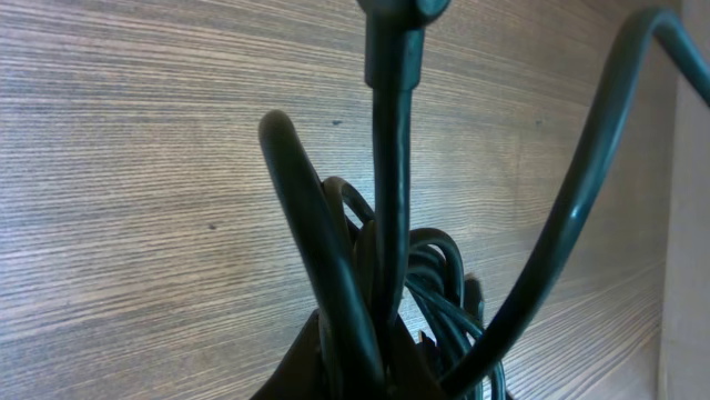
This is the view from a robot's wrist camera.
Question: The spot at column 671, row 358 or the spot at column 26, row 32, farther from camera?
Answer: The spot at column 671, row 358.

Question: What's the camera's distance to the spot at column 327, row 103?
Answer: 0.247 m.

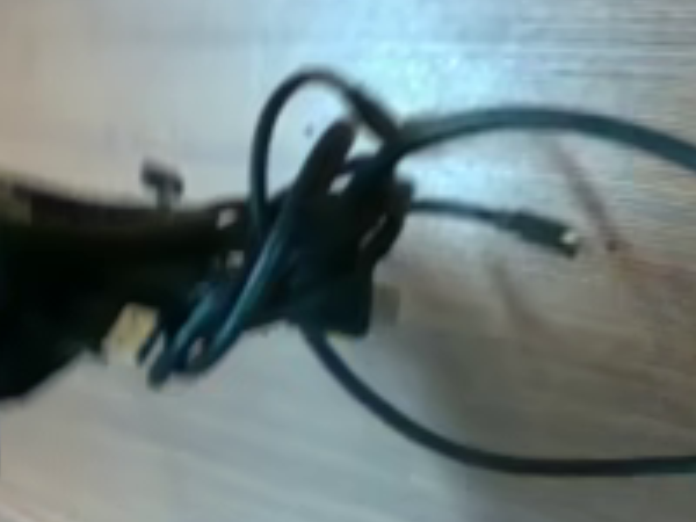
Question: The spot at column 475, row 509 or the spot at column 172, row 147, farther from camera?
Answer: The spot at column 172, row 147.

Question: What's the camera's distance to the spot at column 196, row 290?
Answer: 0.330 m.

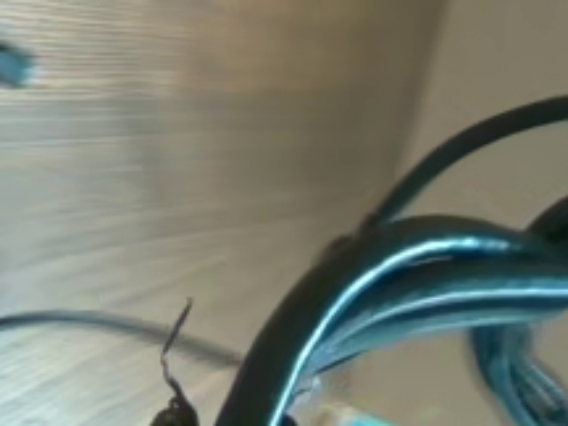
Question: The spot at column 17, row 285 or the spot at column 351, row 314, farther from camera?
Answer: The spot at column 17, row 285.

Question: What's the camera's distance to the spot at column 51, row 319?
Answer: 0.431 m.

